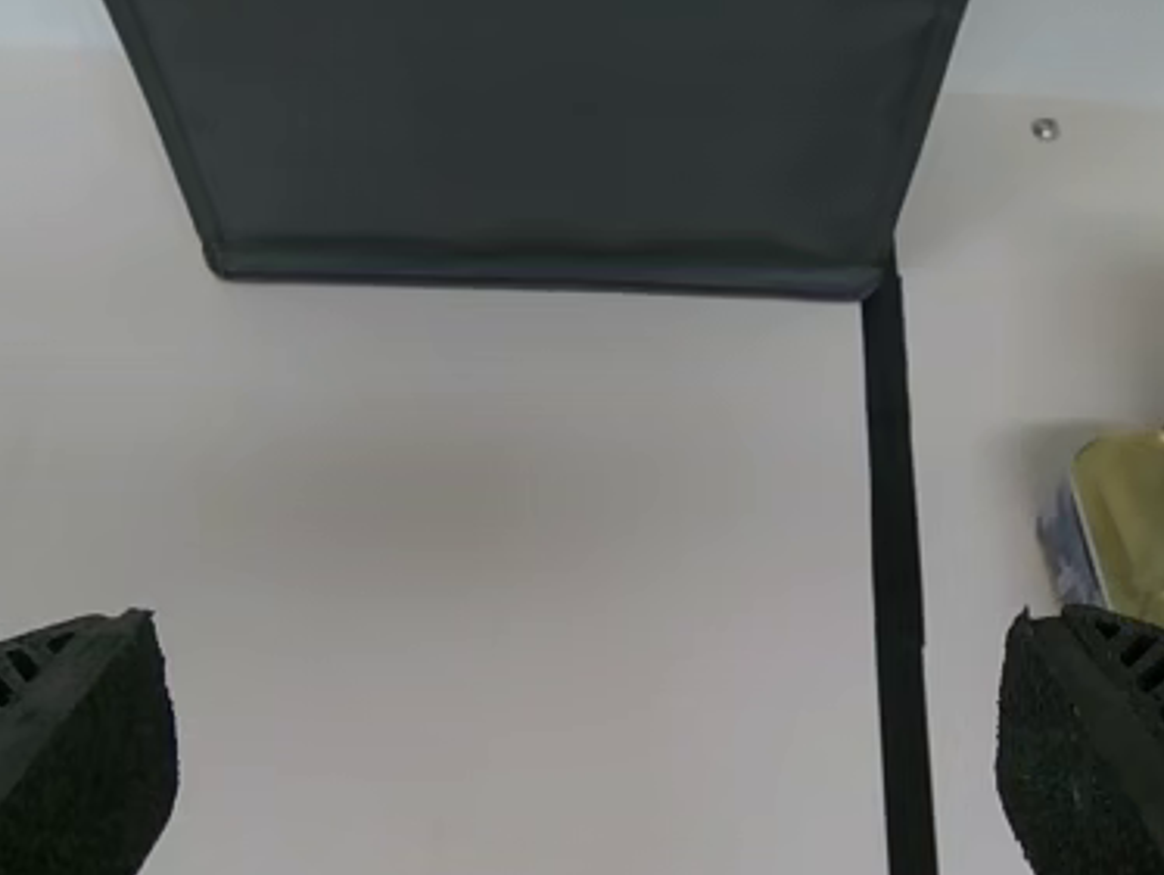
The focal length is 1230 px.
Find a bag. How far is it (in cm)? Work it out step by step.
Position in the image: (440, 51)
Edges: (132, 59), (947, 59)
Span in pixels = 947 - 132 = 815 px
Physical span: about 28.6 cm
Depth = focal length * physical span / span in pixels = 1230 * 28.6 / 815 = 43.2 cm
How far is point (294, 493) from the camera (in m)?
0.488
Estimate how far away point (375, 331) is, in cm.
52.2
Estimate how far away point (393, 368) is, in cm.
51.5
